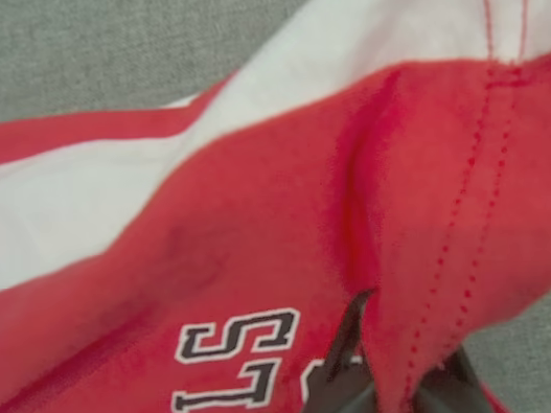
### point (x=58, y=237) vs point (x=32, y=105), which is further away
point (x=32, y=105)

### What's the distance from my viewpoint to point (x=17, y=101), in cm? Digits only.
16.3

### quick check: point (x=531, y=382) or point (x=175, y=51) closer to cam?
point (x=531, y=382)

